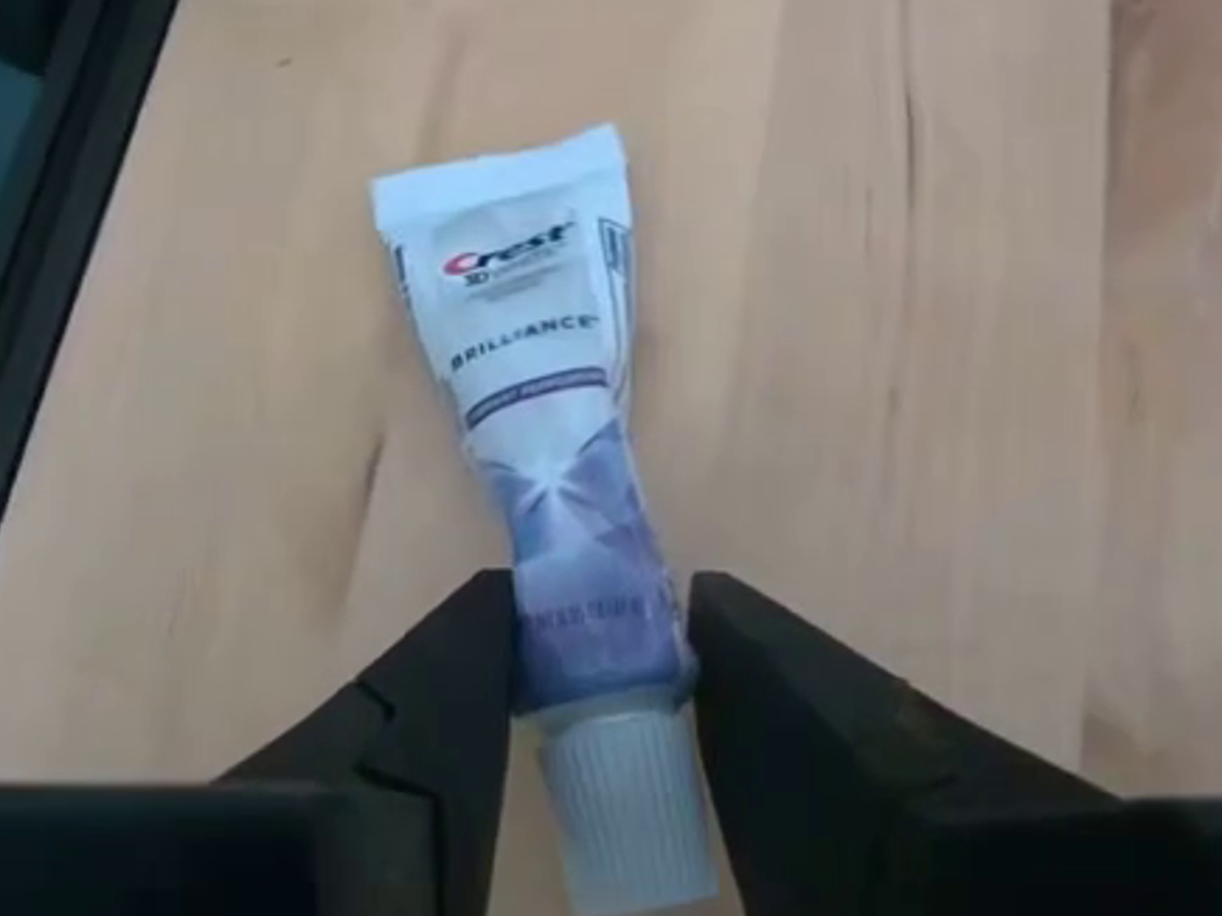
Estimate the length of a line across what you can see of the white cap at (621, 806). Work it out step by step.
Physical size ≈ 1.5 cm
Edges: (558, 819), (701, 790)
Apparent size = √((701 − 558)² + (819 − 790)²) = 146 px
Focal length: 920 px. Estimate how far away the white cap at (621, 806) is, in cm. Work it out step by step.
Distance = focal length × physical size ÷ apparent size = 920 × 1.5 ÷ 146 = 9.5 cm
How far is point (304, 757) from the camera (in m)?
0.062
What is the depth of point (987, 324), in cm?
12.2
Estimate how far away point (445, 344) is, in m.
0.115
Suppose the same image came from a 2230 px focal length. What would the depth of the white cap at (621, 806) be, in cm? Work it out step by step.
Distance = focal length × physical size ÷ apparent size = 2230 × 1.5 ÷ 146 = 22.9 cm
